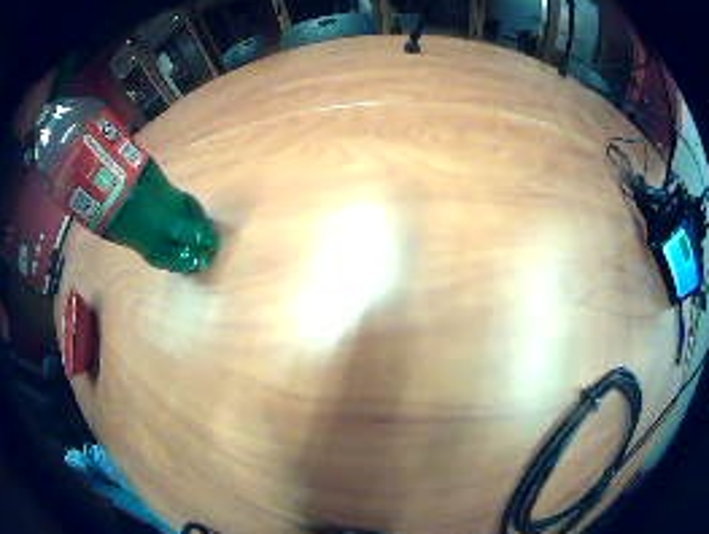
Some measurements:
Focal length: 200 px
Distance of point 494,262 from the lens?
That's 0.109 m.
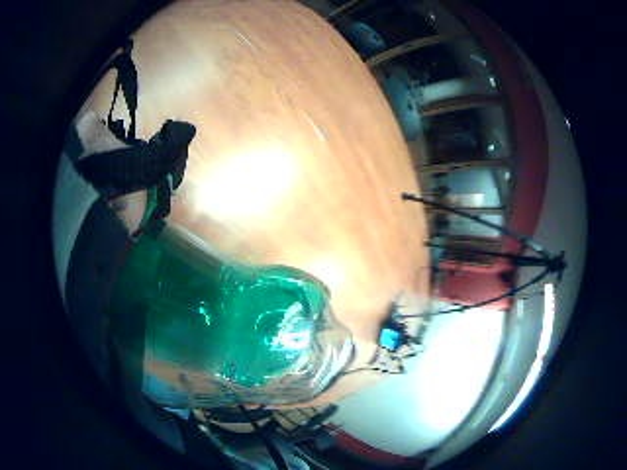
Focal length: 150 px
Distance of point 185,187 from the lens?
That's 0.184 m.
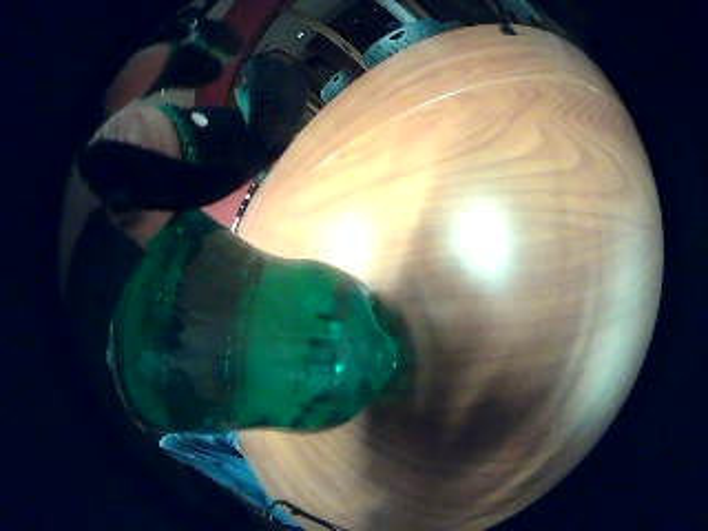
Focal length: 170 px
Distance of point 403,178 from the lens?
That's 0.088 m.
